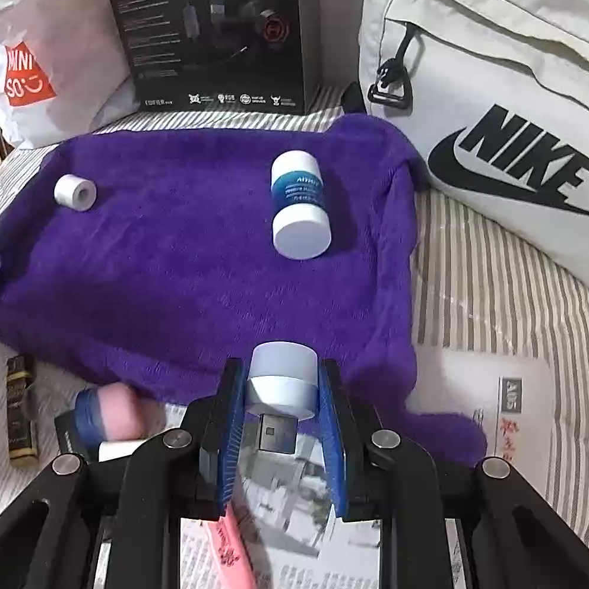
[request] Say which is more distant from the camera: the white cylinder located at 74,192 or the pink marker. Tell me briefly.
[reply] The white cylinder is the more distant one.
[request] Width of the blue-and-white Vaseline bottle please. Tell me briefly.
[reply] Roughly 31 millimetres.
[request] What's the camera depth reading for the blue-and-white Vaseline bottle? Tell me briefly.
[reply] The blue-and-white Vaseline bottle sits about 212 millimetres away.
